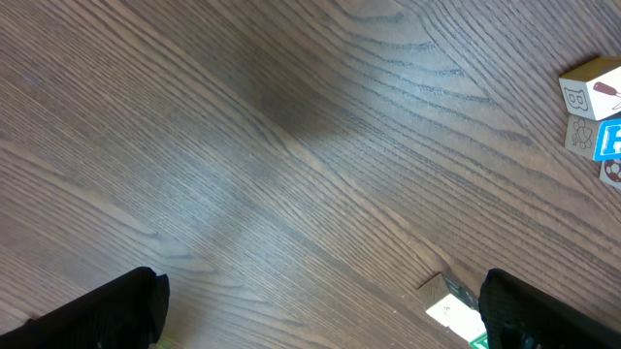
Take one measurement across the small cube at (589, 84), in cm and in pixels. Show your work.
True span ≈ 4.0 cm
Opposite edges: (589, 62), (589, 118)
Apparent span = 118 - 62 = 56 px
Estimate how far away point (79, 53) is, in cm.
24.3
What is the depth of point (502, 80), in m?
0.237
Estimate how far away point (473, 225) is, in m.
0.285
